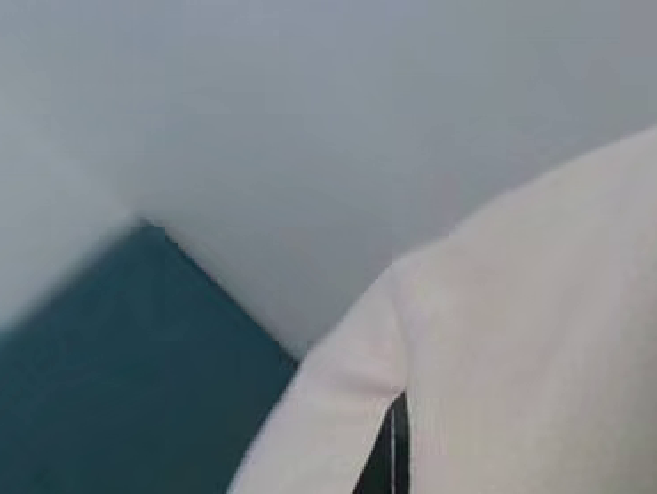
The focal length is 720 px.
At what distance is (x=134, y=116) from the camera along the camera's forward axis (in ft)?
3.24

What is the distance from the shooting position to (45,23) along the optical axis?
967 mm

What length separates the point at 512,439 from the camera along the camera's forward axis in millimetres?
69

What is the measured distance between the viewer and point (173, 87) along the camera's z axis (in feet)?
3.04

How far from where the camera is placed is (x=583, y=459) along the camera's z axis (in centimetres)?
6.4

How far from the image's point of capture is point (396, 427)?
0.08 meters

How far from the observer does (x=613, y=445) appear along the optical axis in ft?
0.21

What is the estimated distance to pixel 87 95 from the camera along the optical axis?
1.01 m

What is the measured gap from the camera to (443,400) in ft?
0.26
